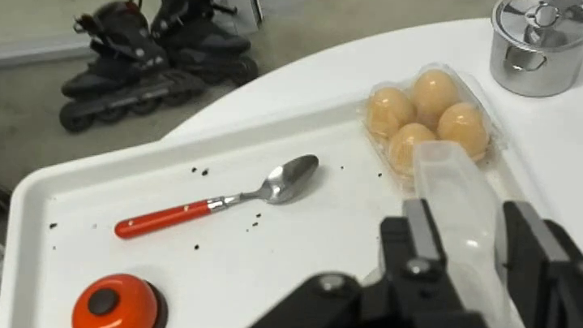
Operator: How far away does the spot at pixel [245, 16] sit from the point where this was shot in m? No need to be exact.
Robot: 1.9 m
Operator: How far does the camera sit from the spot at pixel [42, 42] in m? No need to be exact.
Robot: 2.0 m
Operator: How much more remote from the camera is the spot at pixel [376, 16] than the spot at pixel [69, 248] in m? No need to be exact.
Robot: 1.3 m
